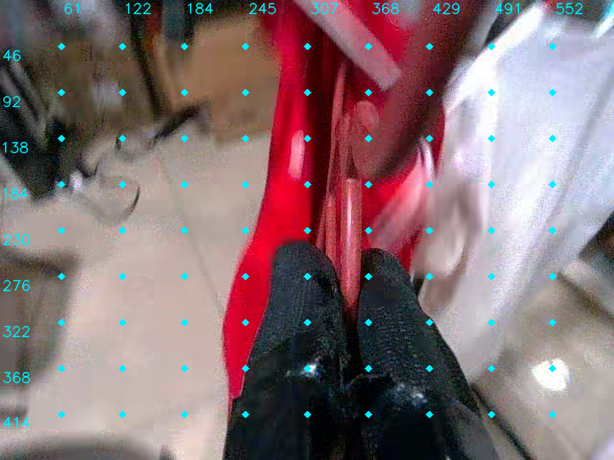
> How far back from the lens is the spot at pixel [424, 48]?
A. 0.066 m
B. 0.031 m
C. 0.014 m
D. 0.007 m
A
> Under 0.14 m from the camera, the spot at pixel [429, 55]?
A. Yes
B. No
A
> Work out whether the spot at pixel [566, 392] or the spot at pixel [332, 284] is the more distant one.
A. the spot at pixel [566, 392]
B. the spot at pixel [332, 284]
A
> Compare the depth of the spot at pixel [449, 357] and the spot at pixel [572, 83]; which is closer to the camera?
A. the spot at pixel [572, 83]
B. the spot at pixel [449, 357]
B
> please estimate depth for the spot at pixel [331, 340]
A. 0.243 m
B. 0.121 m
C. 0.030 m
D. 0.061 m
D
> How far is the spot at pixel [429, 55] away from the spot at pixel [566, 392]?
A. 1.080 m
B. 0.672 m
A
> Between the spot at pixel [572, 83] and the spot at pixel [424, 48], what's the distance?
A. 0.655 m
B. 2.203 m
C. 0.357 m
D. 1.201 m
C
